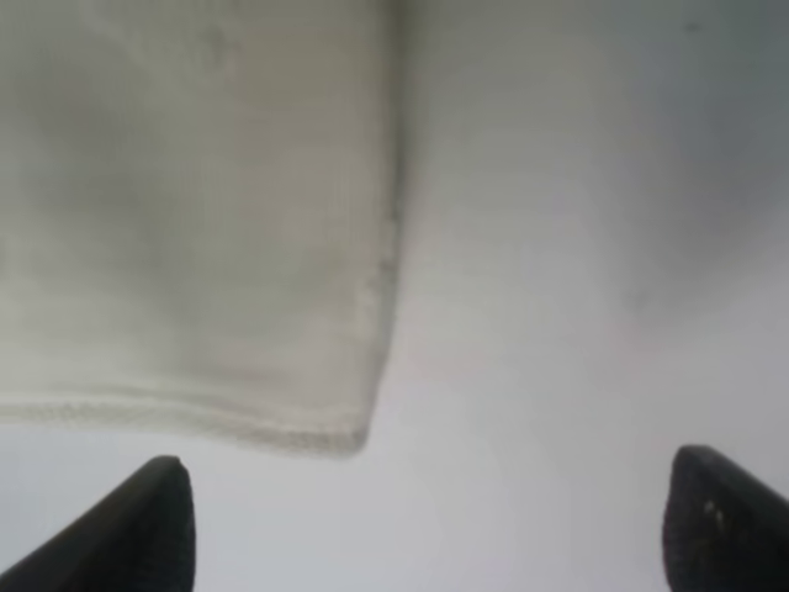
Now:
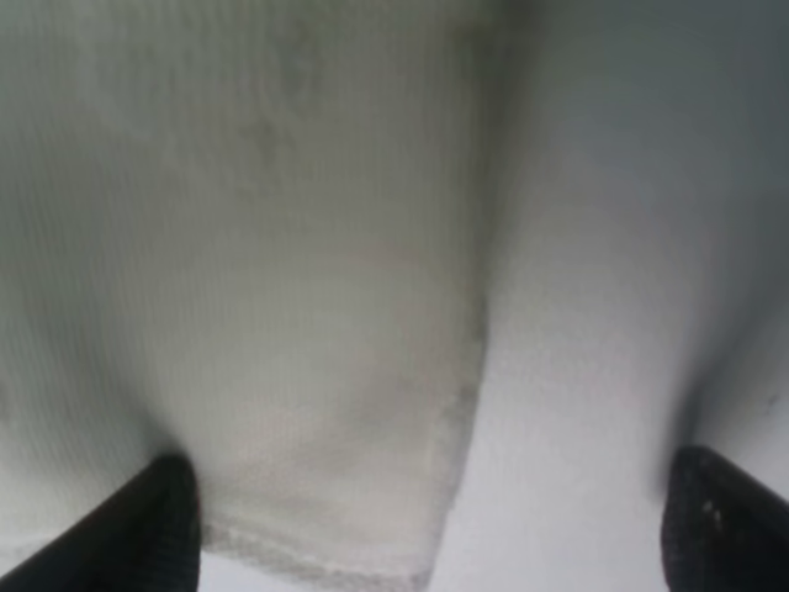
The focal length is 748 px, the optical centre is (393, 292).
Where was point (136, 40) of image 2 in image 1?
out of view
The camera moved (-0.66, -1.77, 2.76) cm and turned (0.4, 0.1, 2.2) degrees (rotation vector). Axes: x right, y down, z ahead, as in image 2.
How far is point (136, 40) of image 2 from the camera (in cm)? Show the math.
Match in image 1: out of view, so can't triangulate
Depth by eye ≈ 8.6 cm
